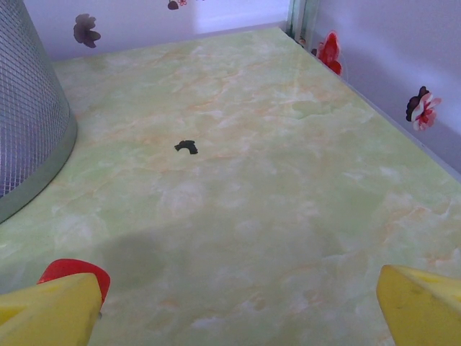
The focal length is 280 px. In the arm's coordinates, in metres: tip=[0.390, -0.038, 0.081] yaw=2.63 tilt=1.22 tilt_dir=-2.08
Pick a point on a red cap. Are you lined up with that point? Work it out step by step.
Red cap: pixel (65, 267)
Where the gripper would land if lowered straight down: (240, 341)
Error right in the image ~ -0.079 m
Error up in the image ~ 0.020 m
Image right, in the arm's axes = (cos(yaw), sin(yaw)) = (cos(2.63), sin(2.63)) = (-0.872, 0.490)
Image up, in the arm's axes = (-sin(yaw), cos(yaw)) = (-0.490, -0.872)
Move = error right * image right + error up * image up = -0.079 * (-0.872, 0.490) + 0.020 * (-0.490, -0.872) = (0.059, -0.056) m
New position = tip + move = (0.390, -0.038) + (0.059, -0.056) = (0.449, -0.094) m
Distance to move = sqrt(0.059**2 + (-0.056)**2) = 0.081 m
Lined up (within 0.02 m)? 0.081 >= 0.02, so no
